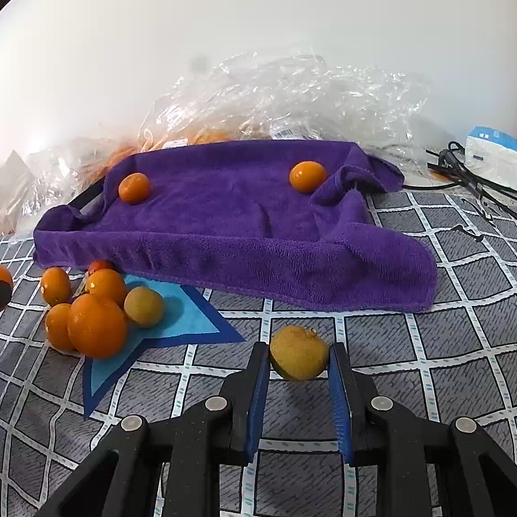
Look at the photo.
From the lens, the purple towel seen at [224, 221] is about 23.2 cm away.
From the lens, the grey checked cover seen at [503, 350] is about 12.5 cm away.
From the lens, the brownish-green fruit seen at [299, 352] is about 10.7 cm away.
